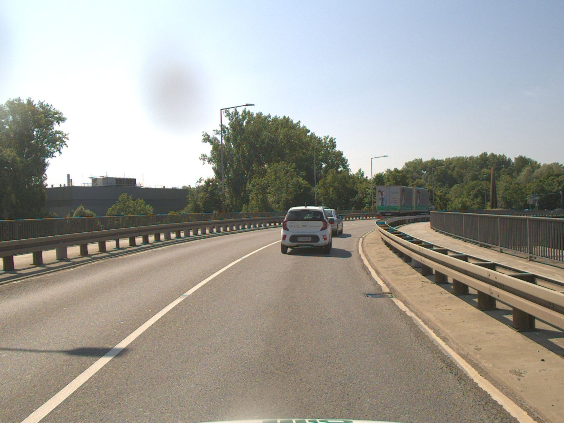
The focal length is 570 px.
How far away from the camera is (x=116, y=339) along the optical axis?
6.55 meters

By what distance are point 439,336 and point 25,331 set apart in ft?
16.3

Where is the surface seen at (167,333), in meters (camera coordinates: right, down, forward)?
(-1.37, 1.39, 6.81)

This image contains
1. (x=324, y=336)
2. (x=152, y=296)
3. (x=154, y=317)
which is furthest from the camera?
(x=152, y=296)

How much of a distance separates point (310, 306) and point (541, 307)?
394cm

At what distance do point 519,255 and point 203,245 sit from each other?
11.7 meters

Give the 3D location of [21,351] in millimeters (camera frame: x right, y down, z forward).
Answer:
(-2762, 1417, 6018)

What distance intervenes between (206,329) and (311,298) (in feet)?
9.24

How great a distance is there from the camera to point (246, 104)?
138 ft

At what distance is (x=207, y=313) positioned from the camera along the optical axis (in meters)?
8.22

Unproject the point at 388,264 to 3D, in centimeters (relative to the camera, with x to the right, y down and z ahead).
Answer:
(267, 126, 1424)

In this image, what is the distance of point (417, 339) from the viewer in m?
6.69

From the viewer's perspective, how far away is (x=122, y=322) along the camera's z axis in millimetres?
7504

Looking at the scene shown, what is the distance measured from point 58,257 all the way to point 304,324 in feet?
32.8

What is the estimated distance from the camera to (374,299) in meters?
9.54

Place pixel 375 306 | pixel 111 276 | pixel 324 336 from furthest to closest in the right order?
1. pixel 111 276
2. pixel 375 306
3. pixel 324 336

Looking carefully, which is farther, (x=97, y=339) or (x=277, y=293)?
(x=277, y=293)

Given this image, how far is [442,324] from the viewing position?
729 cm

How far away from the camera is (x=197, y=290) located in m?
10.3

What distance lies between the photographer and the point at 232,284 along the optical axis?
438 inches

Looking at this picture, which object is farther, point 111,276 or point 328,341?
point 111,276

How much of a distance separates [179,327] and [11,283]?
18.2 feet

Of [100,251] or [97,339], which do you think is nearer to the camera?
[97,339]
